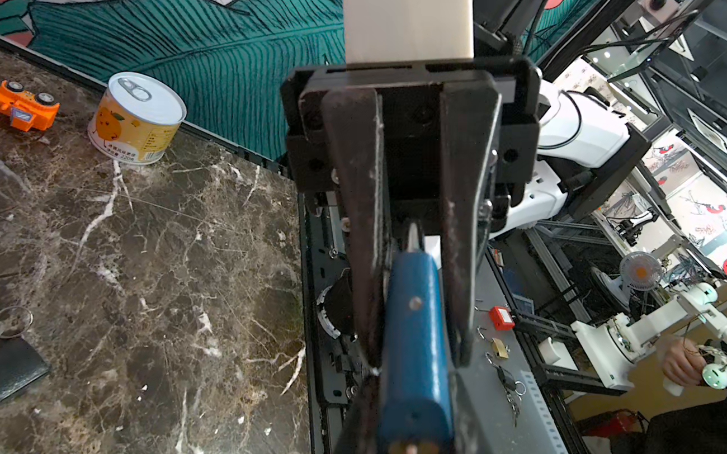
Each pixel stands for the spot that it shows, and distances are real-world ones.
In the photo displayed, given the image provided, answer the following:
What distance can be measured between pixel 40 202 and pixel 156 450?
0.225m

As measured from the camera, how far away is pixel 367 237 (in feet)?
0.326

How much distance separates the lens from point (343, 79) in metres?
0.135

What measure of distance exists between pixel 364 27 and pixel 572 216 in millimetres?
361

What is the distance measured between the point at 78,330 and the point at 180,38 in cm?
36.9

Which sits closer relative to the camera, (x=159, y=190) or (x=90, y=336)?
(x=90, y=336)

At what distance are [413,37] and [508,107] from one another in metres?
0.047

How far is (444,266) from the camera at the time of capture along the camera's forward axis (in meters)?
0.094

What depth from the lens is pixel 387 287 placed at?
0.319ft

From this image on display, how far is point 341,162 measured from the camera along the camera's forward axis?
0.111 metres

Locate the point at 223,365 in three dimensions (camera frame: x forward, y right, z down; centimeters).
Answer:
(38.9, -12.7, 11.8)

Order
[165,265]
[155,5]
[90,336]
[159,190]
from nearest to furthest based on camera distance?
[90,336], [165,265], [159,190], [155,5]

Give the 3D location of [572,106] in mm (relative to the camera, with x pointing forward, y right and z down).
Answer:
(299, 183, -98)

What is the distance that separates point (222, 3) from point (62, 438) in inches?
17.98

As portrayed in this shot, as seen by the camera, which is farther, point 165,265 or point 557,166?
point 165,265

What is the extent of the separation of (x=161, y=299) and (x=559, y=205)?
1.332 ft

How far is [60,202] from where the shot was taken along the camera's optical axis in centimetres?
38.3

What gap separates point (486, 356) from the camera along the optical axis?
2.173ft

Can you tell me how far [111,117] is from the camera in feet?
1.364

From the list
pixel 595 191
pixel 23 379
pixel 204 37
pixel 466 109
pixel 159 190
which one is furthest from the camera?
pixel 204 37

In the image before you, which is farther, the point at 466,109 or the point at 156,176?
the point at 156,176

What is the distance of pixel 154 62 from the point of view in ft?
1.788

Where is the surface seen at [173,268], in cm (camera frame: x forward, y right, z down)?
(41.3, -18.7, 3.5)
